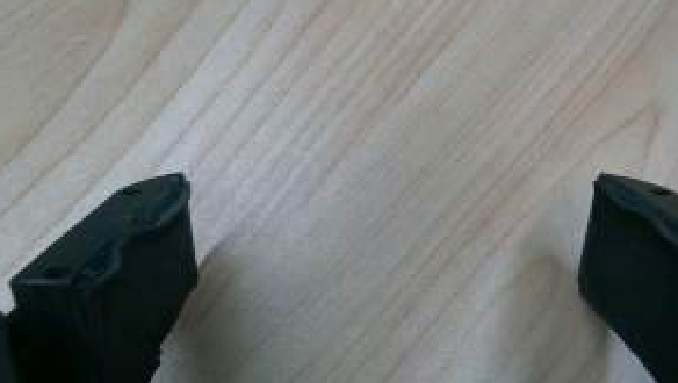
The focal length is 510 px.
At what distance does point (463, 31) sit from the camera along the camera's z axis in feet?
0.431

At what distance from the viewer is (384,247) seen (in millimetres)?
106

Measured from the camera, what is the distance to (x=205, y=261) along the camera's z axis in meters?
0.106

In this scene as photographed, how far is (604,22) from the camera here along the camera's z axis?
13.2 centimetres

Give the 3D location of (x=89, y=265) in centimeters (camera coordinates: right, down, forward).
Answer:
(-3.3, 1.0, 6.6)

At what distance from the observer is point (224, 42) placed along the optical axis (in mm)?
131

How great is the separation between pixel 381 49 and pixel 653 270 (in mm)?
82

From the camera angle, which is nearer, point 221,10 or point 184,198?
point 184,198

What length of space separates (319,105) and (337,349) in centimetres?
5.7

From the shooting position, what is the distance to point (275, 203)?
0.111 meters

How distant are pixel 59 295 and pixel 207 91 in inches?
2.87

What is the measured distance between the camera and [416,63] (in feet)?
0.416

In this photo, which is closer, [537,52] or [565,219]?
[565,219]

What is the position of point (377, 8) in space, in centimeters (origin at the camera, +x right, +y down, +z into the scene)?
(1.0, -4.8, 13.5)

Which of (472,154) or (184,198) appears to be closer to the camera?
(184,198)

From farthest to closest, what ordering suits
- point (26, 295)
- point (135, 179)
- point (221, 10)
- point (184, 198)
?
point (221, 10) > point (135, 179) > point (184, 198) > point (26, 295)

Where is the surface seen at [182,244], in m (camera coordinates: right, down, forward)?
(-0.028, 0.010, 0.091)

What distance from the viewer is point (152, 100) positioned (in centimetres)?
12.4

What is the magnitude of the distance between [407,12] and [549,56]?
0.038 meters

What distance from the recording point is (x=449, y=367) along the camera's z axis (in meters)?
0.095

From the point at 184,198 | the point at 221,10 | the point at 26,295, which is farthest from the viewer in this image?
the point at 221,10

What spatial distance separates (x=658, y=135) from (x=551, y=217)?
35mm
